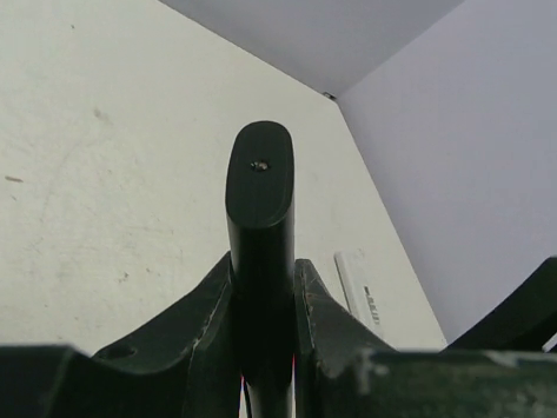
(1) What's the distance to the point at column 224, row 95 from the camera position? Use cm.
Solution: Depth: 67.1cm.
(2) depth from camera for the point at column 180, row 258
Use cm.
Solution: Around 44.4cm.
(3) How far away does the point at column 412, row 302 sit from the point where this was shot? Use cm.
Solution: About 79.9cm.
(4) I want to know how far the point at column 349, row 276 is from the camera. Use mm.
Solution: Around 650mm.
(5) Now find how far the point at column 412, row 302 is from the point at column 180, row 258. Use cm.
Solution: About 49.6cm apart.
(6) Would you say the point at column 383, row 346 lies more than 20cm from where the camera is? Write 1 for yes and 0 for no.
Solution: 0
